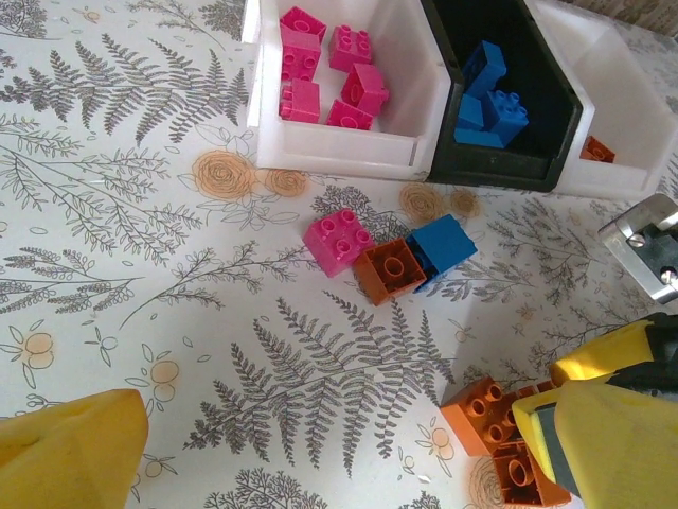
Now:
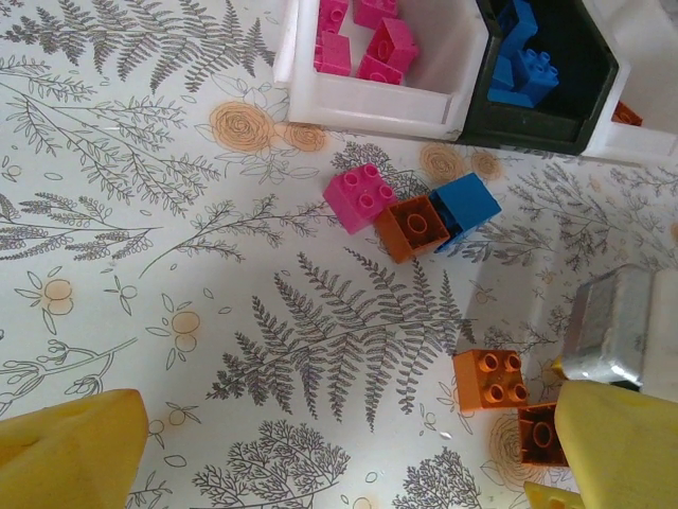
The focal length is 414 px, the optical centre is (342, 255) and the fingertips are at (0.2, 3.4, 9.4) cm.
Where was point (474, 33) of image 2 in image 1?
[437, 80]
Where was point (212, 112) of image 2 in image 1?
[195, 162]
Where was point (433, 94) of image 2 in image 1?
[400, 138]
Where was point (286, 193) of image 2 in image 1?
[266, 239]
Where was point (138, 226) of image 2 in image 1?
[120, 277]
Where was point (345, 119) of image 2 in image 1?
[316, 164]
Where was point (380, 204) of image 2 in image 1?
[357, 248]
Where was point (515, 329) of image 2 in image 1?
[495, 367]
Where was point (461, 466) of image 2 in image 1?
out of view
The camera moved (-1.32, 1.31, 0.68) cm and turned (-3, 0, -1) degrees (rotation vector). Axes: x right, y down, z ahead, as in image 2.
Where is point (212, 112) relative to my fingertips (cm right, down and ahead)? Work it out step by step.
In image 1: (195, 162)
Lens distortion: small
With the camera's turn undone = (195, 162) rotated by (3, 0, 1) degrees = (195, 136)
Parallax in y = 136 − 112 = 24 px
Pixels from centre = 136 − 255 = -119 px
Depth = (focal length × move down − pixels from centre × move ahead) / parallax = (414 × 1.31 − (-119) × 0.68) / 24 = (542.34 − (-80.92)) / 24 = 623.26 / 24 = 26.0 cm
Right of the camera = (x − centre x) × depth / focal length = (212 − 342) × 26.0 / 414 = -8.2 cm
Down from the camera = (y − centre y) × depth / focal length = (112 − 255) × 26.0 / 414 = -9.0 cm
From the fingertips = (right, down, depth) − fingertips = (-8.2, -9.0, 26.0) − (0.2, 3.4, 9.4) = (-8.4, -12.4, 16.6) cm
Is that point where the fingertips would close? no
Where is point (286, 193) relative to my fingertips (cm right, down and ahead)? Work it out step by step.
In image 1: (266, 239)
Lens distortion: small
With the camera's turn undone = (266, 239) rotated by (3, 0, 1) degrees = (266, 216)
Parallax in y = 216 − 193 = 23 px
Pixels from centre = 216 − 255 = -39 px
Depth = (focal length × move down − pixels from centre × move ahead) / parallax = (414 × 1.31 − (-39) × 0.68) / 23 = (542.34 − (-26.52)) / 23 = 568.86 / 23 = 24.7 cm
Right of the camera = (x − centre x) × depth / focal length = (286 − 342) × 24.7 / 414 = -3.3 cm
Down from the camera = (y − centre y) × depth / focal length = (193 − 255) × 24.7 / 414 = -3.7 cm
From the fingertips = (right, down, depth) − fingertips = (-3.3, -3.7, 24.7) − (0.2, 3.4, 9.4) = (-3.5, -7.1, 15.3) cm
Is that point where the fingertips would close? no
